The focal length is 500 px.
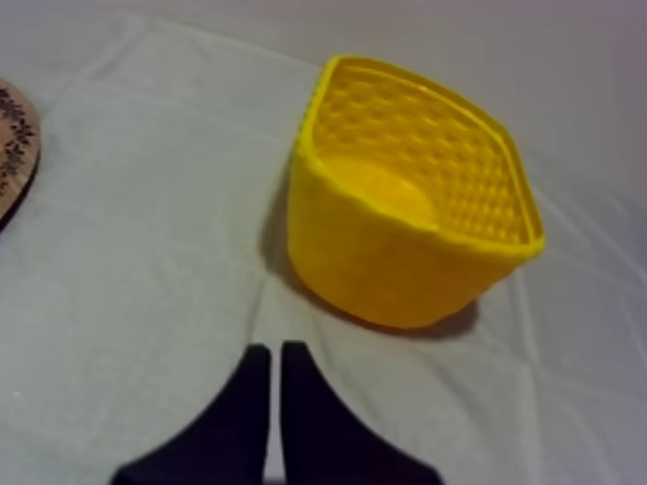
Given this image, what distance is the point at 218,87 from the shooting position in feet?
1.658

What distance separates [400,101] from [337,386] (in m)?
0.267

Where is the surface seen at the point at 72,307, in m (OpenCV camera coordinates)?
(-0.153, 0.040, 0.279)

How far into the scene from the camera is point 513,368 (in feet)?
1.221

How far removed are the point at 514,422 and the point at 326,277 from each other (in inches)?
7.00

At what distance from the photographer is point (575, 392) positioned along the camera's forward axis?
0.376 meters

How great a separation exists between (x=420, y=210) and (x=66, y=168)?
0.315m

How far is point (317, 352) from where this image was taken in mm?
322

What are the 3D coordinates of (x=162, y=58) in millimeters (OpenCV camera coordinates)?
(-178, -206, 512)

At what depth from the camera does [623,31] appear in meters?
0.550

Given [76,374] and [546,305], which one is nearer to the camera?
[76,374]

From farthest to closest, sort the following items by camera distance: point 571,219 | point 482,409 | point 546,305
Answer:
point 571,219 > point 546,305 > point 482,409

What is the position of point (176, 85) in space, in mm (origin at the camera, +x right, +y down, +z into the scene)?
(-150, -162, 484)

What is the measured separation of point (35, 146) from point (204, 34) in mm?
314

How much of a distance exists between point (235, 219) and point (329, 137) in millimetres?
130

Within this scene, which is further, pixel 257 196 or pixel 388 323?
pixel 257 196

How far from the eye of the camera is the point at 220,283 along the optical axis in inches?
13.14

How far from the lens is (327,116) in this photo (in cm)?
43.3

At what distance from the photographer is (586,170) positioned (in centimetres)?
67.9

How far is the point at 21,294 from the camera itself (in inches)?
10.65

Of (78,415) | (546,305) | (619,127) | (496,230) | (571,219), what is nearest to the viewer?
(78,415)

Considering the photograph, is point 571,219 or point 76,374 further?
point 571,219

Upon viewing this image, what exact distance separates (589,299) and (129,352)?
1.453 ft
